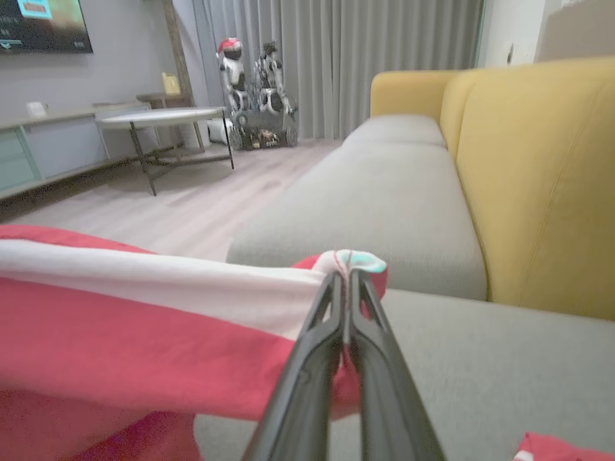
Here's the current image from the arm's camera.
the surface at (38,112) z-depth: 2.13 m
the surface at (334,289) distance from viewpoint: 0.09 m
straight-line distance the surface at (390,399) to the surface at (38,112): 2.76 m
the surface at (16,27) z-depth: 2.10 m
